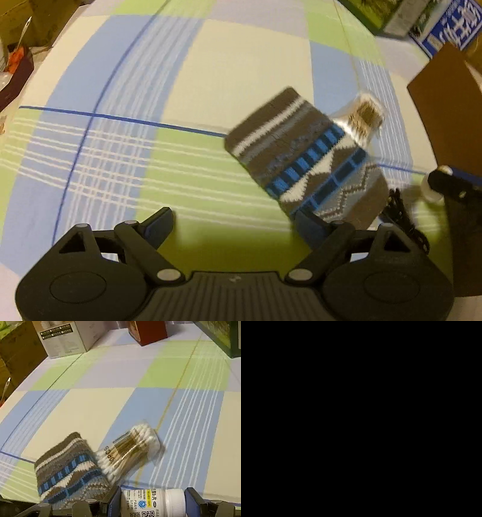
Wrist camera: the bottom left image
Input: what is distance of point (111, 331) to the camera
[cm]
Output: 62.1cm
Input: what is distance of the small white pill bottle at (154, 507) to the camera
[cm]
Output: 12.7cm
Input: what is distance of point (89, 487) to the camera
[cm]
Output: 21.8cm
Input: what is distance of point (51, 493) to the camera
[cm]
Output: 23.8cm
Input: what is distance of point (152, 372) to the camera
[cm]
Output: 38.6cm
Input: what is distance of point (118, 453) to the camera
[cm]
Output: 24.5cm
